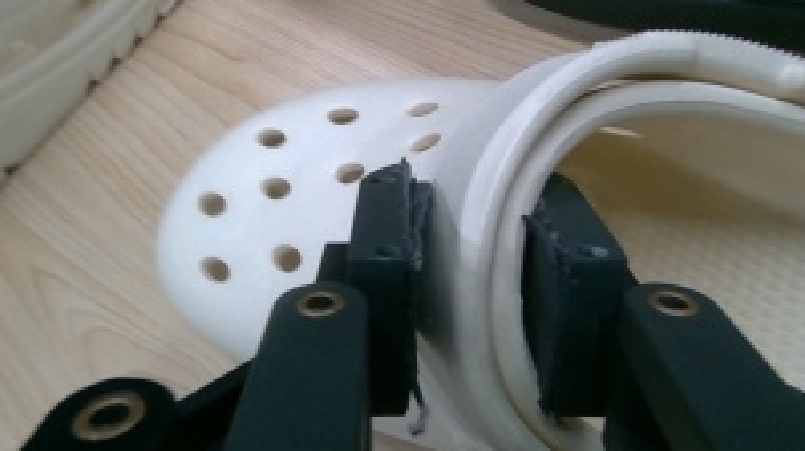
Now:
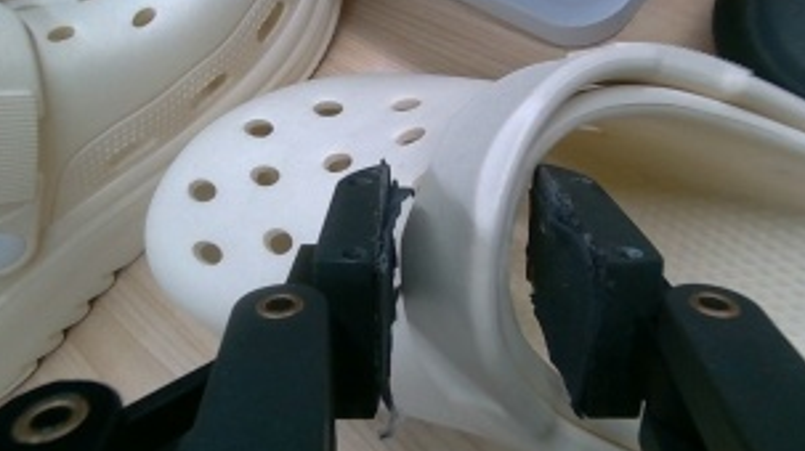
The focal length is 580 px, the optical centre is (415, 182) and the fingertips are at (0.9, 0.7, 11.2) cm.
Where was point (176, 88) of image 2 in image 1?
[48, 1]
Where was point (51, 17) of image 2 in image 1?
out of view
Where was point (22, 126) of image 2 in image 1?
out of view
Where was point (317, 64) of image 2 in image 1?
out of view
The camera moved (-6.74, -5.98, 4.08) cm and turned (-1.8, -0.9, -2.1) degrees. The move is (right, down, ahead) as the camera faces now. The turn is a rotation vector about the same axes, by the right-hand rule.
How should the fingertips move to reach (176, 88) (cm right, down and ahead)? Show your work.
In image 1: (48, 1)
Lens distortion: small
With the camera's turn undone = (48, 1) rotated by (1.8, 0.9, 2.1) degrees = (64, -31)
Shift in y = -31 - 88 = -119 px
Pixels from centre = -31 - 182 = -213 px
Depth = (focal length * move down - pixels from centre * move ahead) / shift = (580 * (-5.98) - (-213) * 4.08) / (-119) = (-3468.4 - (-869.04)) / (-119) = -2599.36 / (-119) = 21.8 cm
Right of the camera = (x - centre x) * depth / focal length = (176 - 415) * 21.8 / 580 = -9.0 cm
Down from the camera = (y - centre y) * depth / focal length = (88 - 182) * 21.8 / 580 = -3.5 cm
Offset = (right, down, depth) - fingertips = (-9.0, -3.5, 21.8) - (0.9, 0.7, 11.2) = (-9.9, -4.2, 10.6) cm
Would the fingertips close on that exact spot? no
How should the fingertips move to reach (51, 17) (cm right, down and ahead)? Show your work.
In image 1: out of view, so can't triangulate
Depth by eye ~ 19.6 cm
Right of the camera ~ -12.4 cm
Down from the camera ~ -5.7 cm
Offset = (right, down, depth) - fingertips = (-12.4, -5.7, 19.6) - (0.9, 0.7, 11.2) = (-13.3, -6.4, 8.4) cm
Would the fingertips close on that exact spot? no
